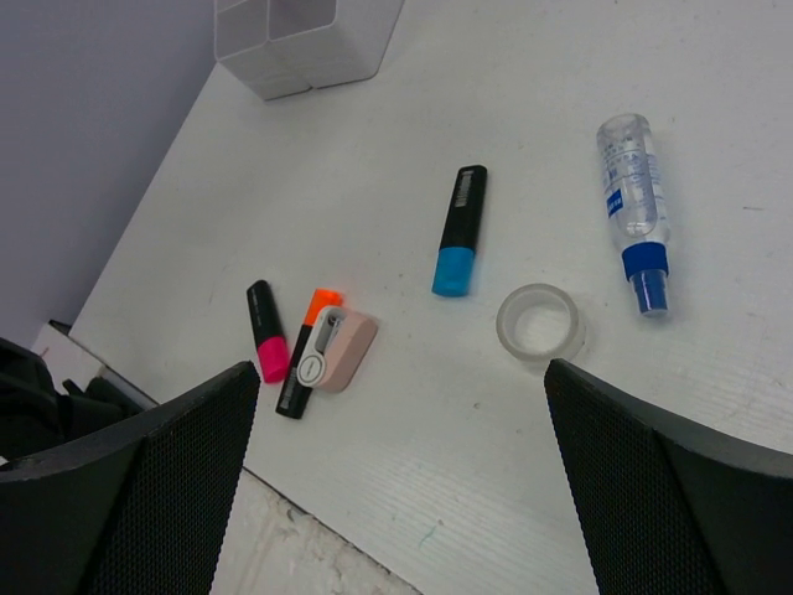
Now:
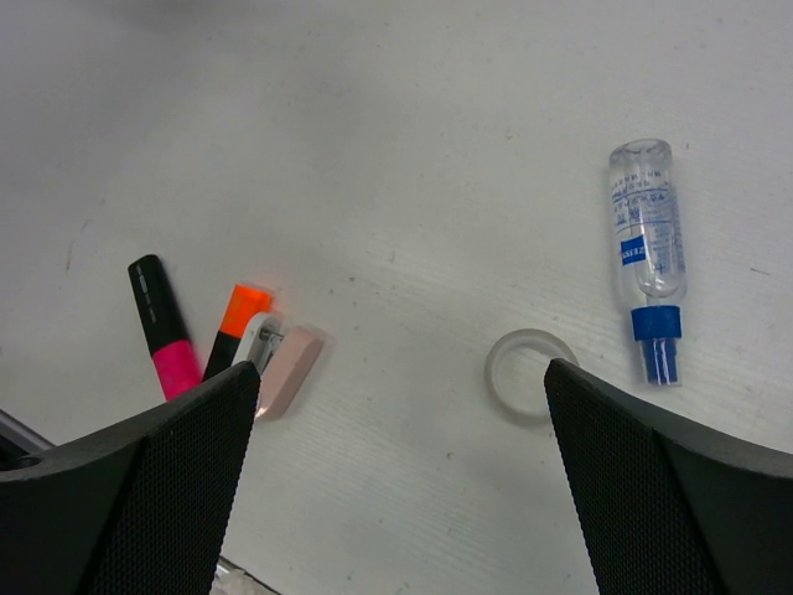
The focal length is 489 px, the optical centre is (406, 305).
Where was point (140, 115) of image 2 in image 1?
[262, 189]
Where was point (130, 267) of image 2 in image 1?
[248, 290]
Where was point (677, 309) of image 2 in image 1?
[661, 246]
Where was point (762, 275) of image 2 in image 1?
[755, 211]
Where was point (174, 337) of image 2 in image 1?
[271, 334]
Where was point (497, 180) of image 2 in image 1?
[512, 180]
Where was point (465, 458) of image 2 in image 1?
[488, 406]
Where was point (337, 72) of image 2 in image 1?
[393, 130]
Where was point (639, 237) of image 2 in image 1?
[618, 190]
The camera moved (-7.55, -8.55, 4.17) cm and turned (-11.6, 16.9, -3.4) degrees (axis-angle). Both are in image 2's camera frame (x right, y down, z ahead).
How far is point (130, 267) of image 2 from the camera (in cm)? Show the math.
Match in image 1: (248, 290)
Lens distortion: small
Corrected for the turn = (248, 290) rotated by (11.6, -16.9, 3.4) degrees = (62, 161)
Shift in y = 161 - 267 = -106 px
Pixels from centre = 161 - 305 = -144 px
Depth = (focal length * move down - pixels from centre * move ahead) / shift = (489 * (-8.55) - (-144) * 4.17) / (-106) = (-4180.95 - (-600.48)) / (-106) = -3580.47 / (-106) = 33.8 cm
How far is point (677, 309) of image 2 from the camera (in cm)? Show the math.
Match in image 1: (661, 246)
Lens distortion: small
Corrected for the turn = (661, 246) rotated by (11.6, -16.9, 3.4) degrees = (510, 163)
Shift in x = 510 - 677 = -167 px
Pixels from centre = 510 - 406 = 104 px
Depth = (focal length * move right - pixels from centre * move ahead) / shift = (489 * (-7.55) - 104 * 4.17) / (-167) = (-3691.95 - 433.68) / (-167) = -4125.63 / (-167) = 24.7 cm
